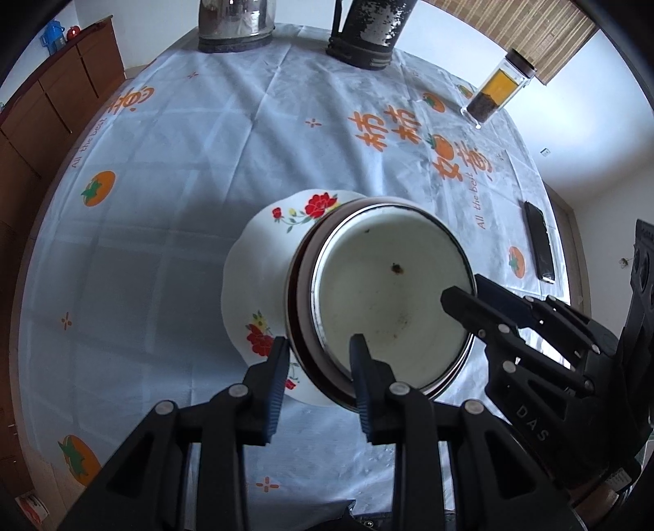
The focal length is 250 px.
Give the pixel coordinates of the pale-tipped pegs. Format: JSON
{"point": null}
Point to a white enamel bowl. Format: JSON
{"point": [392, 294]}
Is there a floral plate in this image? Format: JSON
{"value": true}
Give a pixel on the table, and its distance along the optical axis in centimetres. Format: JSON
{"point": [204, 163], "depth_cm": 24}
